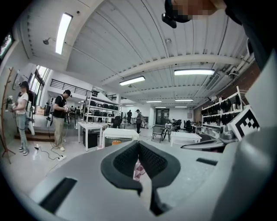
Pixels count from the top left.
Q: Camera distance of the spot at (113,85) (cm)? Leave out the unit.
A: 367
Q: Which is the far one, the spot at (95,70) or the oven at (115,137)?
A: spot at (95,70)
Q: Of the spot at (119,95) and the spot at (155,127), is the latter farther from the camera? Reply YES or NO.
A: NO
